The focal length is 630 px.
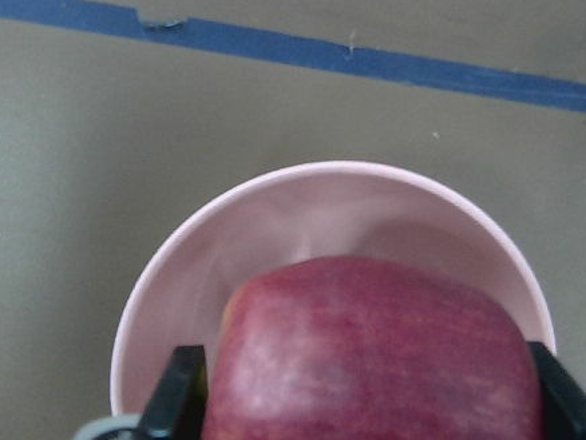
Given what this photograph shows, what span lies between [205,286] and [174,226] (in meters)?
0.028

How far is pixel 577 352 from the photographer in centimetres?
22.7

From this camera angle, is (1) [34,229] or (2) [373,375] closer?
(2) [373,375]

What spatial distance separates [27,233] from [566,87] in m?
0.192

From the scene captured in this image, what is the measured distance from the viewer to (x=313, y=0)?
0.209 metres

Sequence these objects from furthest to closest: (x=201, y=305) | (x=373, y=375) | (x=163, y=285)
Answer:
1. (x=201, y=305)
2. (x=163, y=285)
3. (x=373, y=375)

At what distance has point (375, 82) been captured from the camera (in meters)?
0.213

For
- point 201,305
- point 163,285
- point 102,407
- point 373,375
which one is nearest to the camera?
point 373,375

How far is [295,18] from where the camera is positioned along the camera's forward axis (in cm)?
21.0

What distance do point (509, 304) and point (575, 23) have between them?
101 mm

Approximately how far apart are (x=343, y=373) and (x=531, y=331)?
9.4 cm

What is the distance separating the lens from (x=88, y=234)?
21.6cm

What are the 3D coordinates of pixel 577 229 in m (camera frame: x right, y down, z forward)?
(0.102, 0.003, 0.221)

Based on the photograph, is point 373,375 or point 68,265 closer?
point 373,375

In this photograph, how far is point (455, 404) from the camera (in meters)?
0.112

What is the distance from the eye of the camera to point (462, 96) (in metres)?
0.214

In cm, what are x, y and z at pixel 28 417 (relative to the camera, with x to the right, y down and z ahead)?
(-9.3, 7.0, 22.3)

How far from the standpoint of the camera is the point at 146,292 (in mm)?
174

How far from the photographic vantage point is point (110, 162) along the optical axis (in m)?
0.213

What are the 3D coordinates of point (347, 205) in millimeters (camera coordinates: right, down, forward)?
(18, -5, 203)

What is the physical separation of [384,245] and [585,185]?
3.01 inches

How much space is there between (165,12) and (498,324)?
14.7cm

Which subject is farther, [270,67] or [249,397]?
[270,67]
